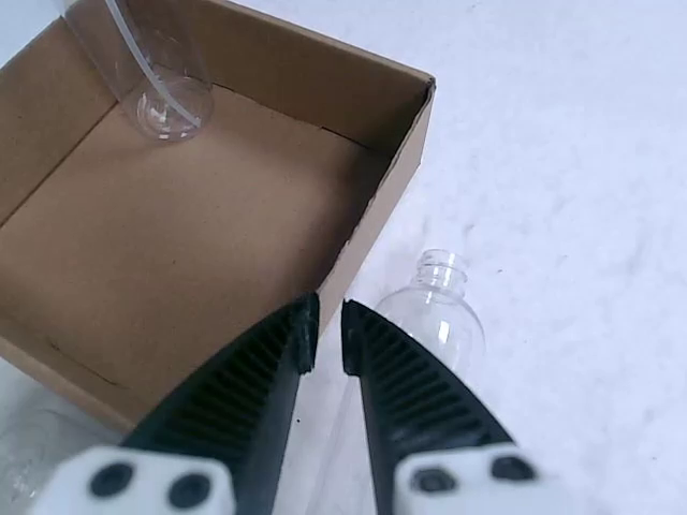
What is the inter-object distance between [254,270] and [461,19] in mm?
217

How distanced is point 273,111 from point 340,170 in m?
0.06

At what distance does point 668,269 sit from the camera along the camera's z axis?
0.736ft

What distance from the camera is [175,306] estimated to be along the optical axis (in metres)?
0.21

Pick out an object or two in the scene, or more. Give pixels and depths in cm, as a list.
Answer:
- open-necked bottle (435,315): 21.1 cm

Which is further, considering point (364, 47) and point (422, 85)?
point (364, 47)

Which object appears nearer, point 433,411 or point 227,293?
point 433,411

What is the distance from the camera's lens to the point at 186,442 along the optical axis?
8.7cm

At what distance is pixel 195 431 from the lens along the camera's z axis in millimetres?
89

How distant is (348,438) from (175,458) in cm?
11.5

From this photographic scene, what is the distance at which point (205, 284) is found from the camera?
219mm

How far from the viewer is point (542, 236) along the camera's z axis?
0.23 meters

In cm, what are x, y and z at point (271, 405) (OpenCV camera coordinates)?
(-1.7, 3.0, 10.0)

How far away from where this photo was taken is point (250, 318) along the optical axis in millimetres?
212

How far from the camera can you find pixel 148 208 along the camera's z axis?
23.8cm

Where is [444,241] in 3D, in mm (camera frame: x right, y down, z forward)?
(44, -8, 230)

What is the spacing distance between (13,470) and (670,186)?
0.32 metres

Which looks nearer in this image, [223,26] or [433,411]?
[433,411]
